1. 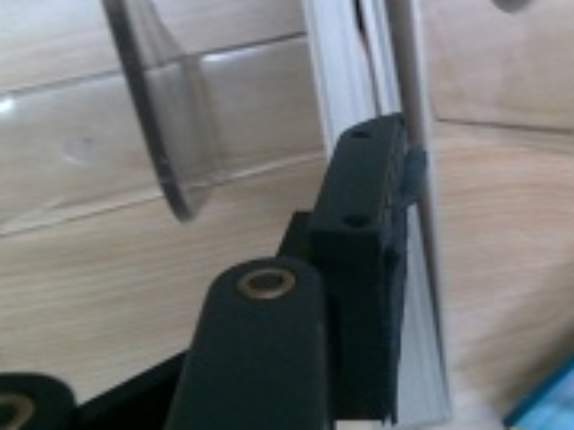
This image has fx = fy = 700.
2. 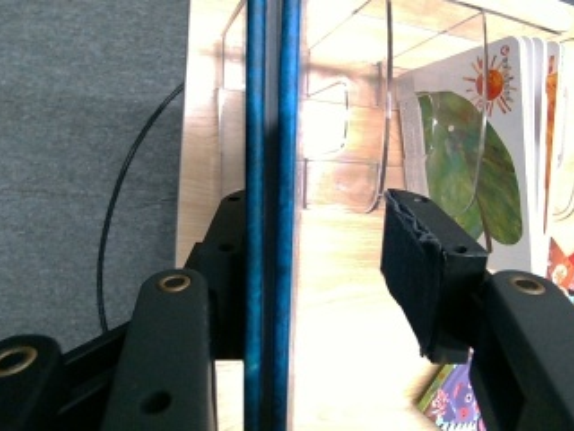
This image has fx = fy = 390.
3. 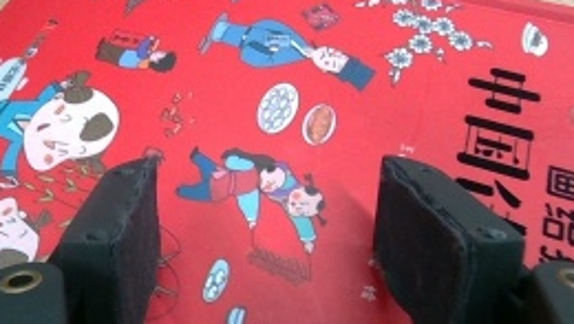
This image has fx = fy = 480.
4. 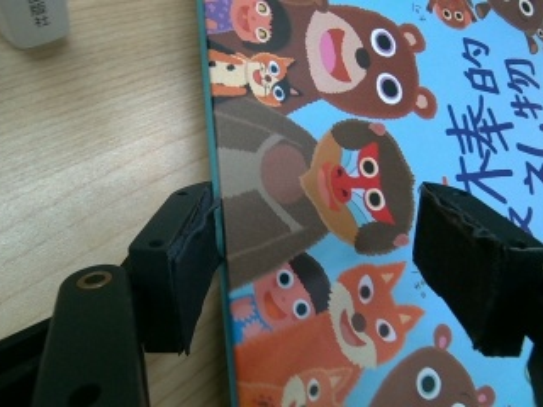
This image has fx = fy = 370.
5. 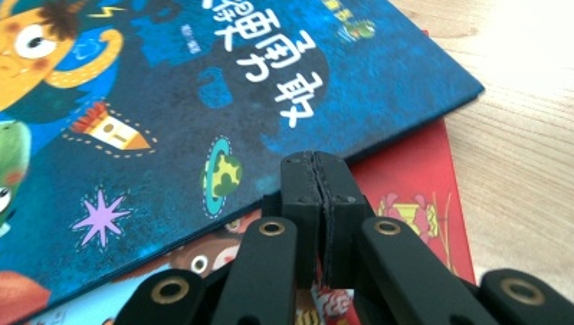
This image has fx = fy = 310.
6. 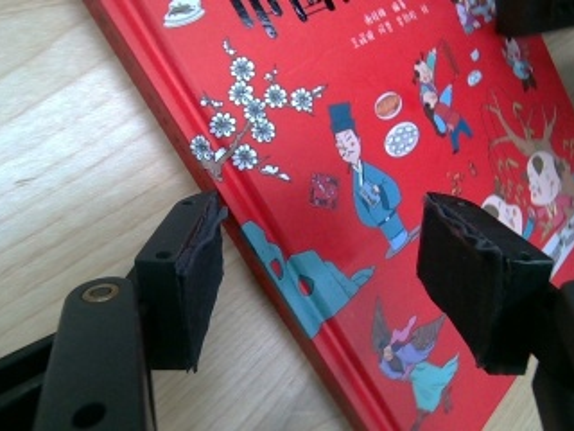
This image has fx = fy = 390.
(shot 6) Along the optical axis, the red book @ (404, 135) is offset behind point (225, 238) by 0.027 m.
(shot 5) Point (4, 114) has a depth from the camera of 0.139 m.
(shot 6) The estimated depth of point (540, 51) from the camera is 0.178 m.
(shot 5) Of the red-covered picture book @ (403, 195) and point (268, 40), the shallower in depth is the red-covered picture book @ (403, 195).
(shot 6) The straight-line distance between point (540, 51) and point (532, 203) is 0.072 m.
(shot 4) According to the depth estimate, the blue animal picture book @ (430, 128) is 0.144 m from the camera.
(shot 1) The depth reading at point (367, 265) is 0.081 m.
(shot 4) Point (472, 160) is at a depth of 0.148 m.
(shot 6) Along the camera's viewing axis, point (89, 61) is 0.099 m out.
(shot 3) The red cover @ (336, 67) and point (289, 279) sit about 0.064 m from each other.
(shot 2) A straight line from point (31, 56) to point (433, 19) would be 0.856 m long.
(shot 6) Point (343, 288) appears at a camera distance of 0.104 m.
